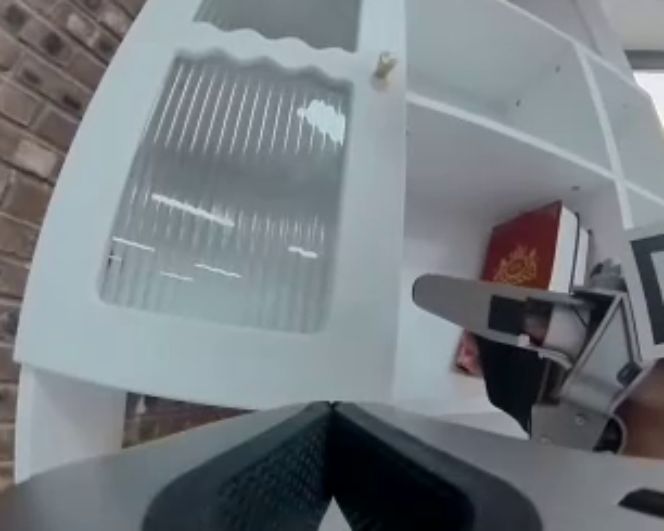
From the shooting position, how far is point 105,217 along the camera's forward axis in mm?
229

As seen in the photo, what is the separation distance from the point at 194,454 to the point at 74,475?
0.096 ft

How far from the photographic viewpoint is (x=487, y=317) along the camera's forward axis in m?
0.180

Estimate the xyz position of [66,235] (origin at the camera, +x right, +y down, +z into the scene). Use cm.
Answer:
(-20.9, -2.1, 21.8)

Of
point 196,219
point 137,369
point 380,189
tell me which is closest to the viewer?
point 137,369

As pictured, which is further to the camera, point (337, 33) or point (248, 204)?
point (337, 33)

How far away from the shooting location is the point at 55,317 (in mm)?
207

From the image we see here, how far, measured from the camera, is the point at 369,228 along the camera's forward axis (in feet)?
0.882

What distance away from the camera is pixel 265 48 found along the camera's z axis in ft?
0.930

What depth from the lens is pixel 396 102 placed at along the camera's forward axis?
0.302 metres

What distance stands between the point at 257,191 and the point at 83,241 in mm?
146

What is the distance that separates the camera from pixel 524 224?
0.505 m

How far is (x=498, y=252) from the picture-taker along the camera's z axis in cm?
54.5

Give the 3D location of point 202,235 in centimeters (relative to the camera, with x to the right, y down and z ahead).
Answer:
(-10.3, -2.3, 25.2)

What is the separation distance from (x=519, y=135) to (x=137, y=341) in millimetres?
467

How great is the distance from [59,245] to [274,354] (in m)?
0.189

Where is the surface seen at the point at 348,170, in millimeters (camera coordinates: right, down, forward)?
(14, -83, 276)

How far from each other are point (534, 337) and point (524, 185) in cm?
39.2

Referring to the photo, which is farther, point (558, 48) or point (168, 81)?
point (558, 48)

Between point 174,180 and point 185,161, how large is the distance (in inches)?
0.78

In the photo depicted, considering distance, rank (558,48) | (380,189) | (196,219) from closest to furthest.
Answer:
(196,219), (380,189), (558,48)

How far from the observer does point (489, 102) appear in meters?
0.668

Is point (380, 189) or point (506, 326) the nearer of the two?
point (506, 326)
